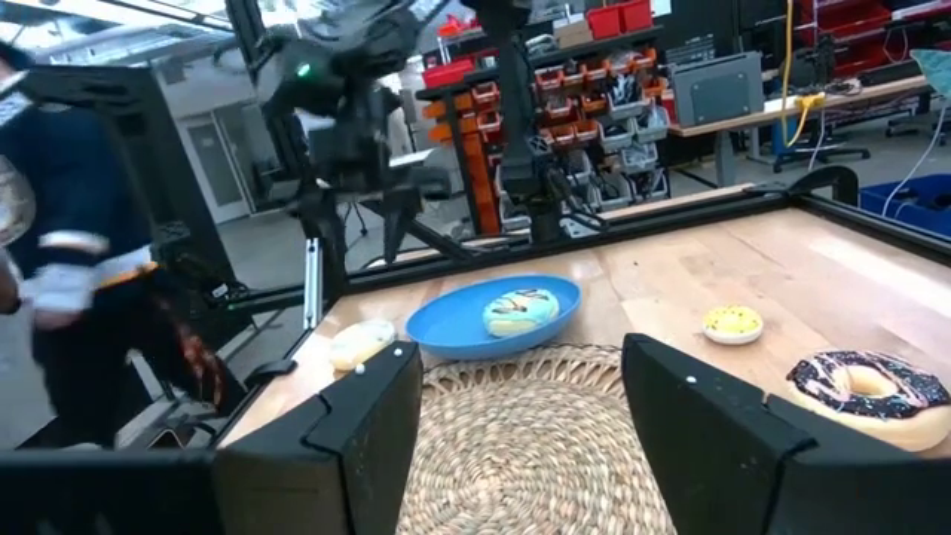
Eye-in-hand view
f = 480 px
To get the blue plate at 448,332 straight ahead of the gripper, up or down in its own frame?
It's down in the gripper's frame.

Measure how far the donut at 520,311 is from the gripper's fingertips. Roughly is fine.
About 0.38 meters straight-line.

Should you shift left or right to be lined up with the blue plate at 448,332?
Left for the blue plate at 448,332.

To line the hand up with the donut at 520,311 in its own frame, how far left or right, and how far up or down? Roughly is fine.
It's 0.03 meters to the right and 0.15 meters down in the gripper's frame.

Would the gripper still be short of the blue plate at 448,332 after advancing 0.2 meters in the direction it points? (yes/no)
Yes.

